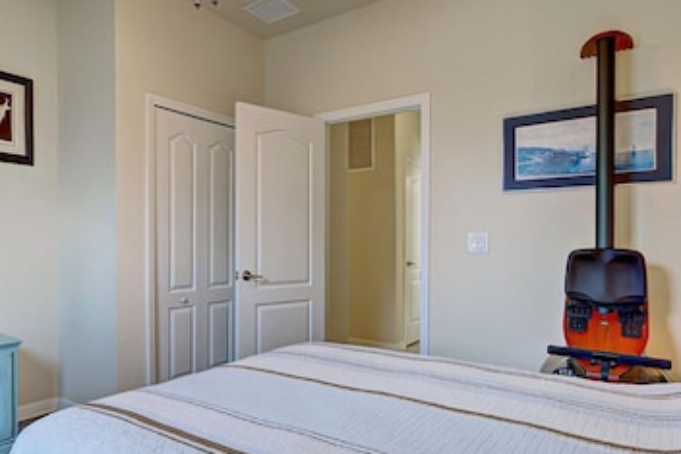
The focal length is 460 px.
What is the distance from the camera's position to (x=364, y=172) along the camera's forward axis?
5356mm

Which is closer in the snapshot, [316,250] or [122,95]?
[122,95]

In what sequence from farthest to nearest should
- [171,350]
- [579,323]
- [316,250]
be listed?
[316,250] → [171,350] → [579,323]

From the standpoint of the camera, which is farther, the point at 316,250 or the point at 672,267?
the point at 316,250

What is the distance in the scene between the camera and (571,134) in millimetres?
2791

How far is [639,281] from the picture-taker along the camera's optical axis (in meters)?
2.39

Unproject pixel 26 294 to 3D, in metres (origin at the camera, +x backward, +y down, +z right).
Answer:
(-2.74, 0.44, -2.06)

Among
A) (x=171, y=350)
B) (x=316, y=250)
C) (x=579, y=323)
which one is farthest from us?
(x=316, y=250)

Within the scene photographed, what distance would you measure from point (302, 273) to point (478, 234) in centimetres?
124

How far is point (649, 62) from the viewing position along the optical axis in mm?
2671

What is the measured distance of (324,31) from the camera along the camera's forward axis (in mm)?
3652

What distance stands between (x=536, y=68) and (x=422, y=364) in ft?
6.63

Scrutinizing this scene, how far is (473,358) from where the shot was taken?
2946mm

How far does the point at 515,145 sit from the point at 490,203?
1.15ft

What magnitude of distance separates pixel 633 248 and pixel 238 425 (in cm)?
238

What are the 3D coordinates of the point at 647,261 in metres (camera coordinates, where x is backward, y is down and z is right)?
(-2.59, 0.20, 1.51)

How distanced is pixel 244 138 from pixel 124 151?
0.78 metres

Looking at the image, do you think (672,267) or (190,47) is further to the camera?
(190,47)

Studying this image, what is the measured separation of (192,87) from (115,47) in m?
0.60

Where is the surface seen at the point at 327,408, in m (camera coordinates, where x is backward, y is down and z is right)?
(-1.15, 0.47, -0.04)

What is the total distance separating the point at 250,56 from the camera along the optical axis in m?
3.81

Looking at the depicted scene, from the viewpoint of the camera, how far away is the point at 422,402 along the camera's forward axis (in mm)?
1219

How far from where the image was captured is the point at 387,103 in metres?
3.34
